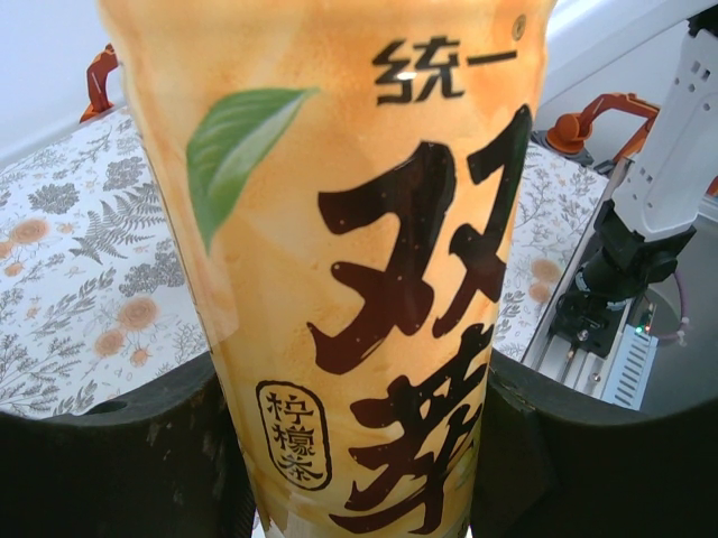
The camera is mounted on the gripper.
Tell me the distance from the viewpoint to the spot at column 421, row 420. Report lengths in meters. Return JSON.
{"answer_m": 0.070}
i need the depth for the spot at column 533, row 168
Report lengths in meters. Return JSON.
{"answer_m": 0.710}
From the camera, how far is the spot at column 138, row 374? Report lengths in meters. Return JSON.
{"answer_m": 0.448}
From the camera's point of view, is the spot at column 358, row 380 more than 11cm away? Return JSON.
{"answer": false}
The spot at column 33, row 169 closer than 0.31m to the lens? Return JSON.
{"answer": false}
